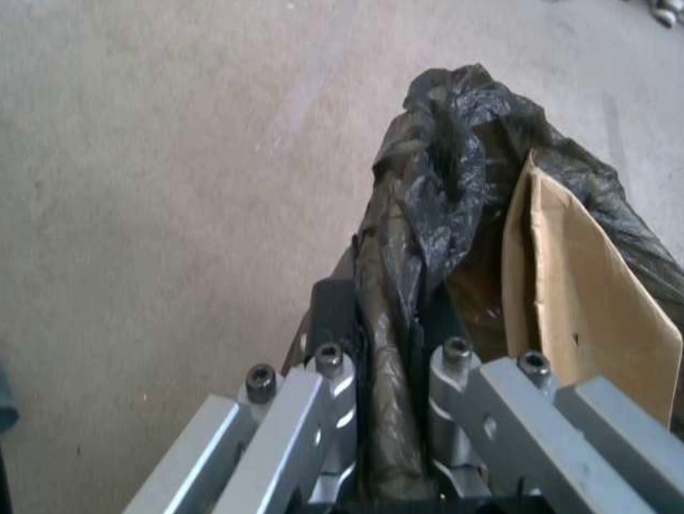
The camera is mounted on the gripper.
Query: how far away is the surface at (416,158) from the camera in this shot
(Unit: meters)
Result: 0.125 meters, roughly.
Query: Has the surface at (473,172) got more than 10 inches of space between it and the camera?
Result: no
